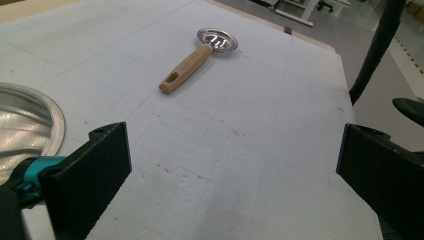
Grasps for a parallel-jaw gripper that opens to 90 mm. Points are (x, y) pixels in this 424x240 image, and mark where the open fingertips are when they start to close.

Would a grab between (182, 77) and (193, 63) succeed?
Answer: No

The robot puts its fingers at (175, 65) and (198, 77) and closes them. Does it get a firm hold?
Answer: Yes

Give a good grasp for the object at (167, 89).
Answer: [[175, 64], [200, 76]]

